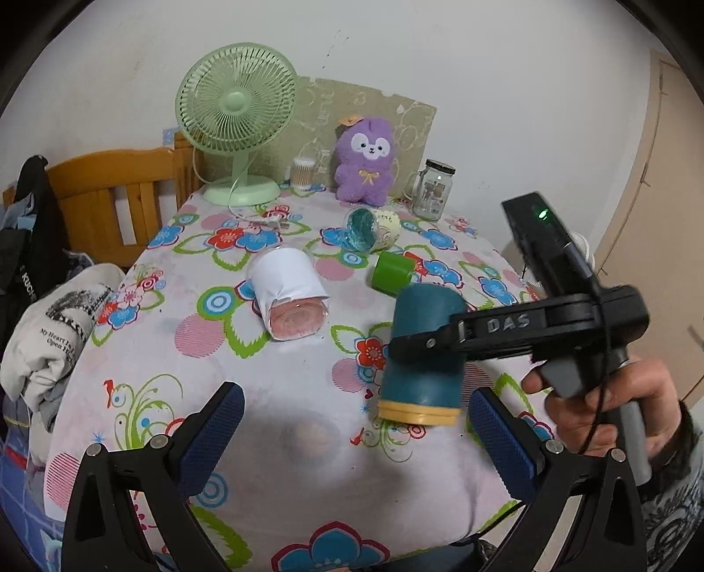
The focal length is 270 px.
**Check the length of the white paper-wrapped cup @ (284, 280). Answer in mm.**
It's 93 millimetres long.

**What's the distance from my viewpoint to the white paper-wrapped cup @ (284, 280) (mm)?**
The white paper-wrapped cup @ (284, 280) sits about 235 millimetres away.

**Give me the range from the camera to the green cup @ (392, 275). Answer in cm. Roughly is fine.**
33 centimetres.

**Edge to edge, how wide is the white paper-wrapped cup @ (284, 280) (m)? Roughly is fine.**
I'd say 0.06 metres.

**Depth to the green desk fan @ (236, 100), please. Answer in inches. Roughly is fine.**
Somewhere near 12 inches.

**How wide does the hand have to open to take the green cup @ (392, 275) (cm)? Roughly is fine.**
5 centimetres, roughly.

